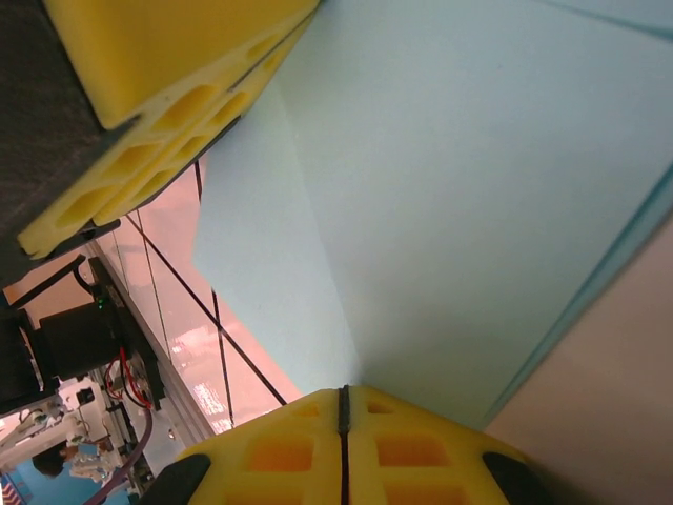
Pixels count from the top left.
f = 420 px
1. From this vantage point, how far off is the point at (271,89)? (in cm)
Estimated at 8.9cm.
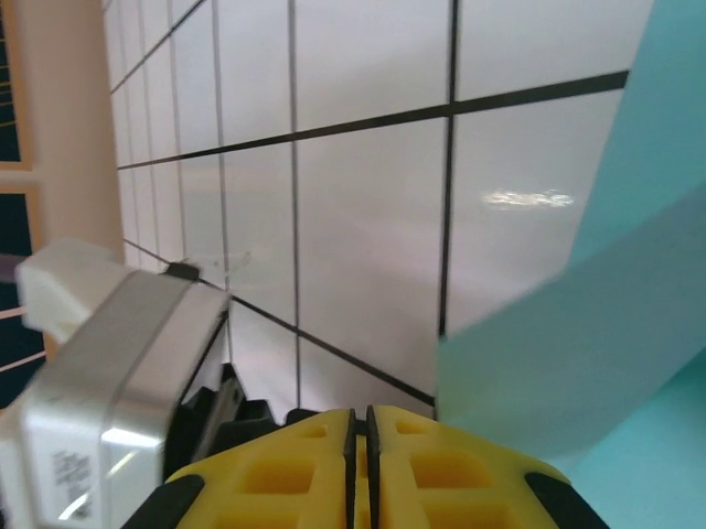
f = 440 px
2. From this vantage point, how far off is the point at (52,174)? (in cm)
Estimated at 60.3cm.
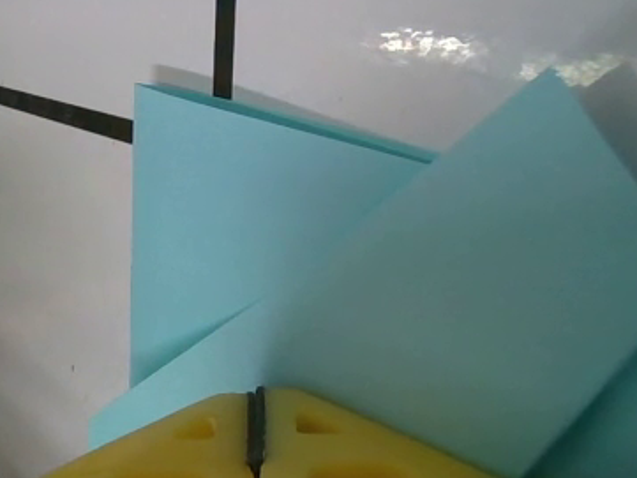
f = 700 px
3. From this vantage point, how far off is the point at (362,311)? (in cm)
Estimated at 8.3cm.
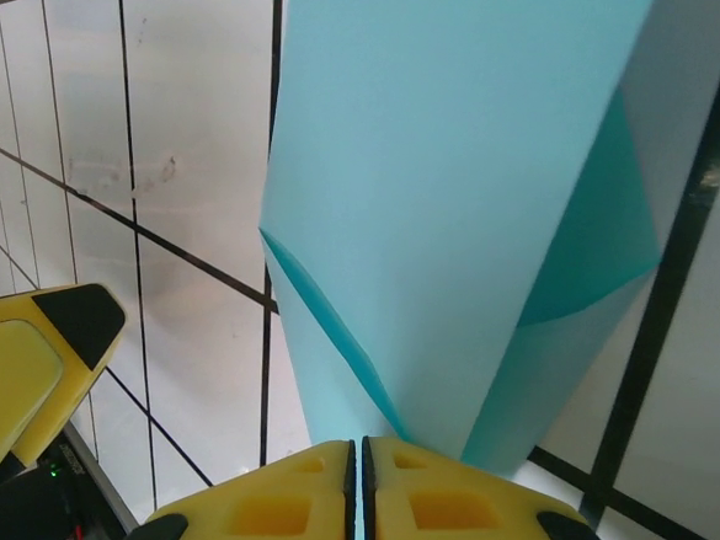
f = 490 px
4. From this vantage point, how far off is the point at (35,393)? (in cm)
Estimated at 9.6cm.
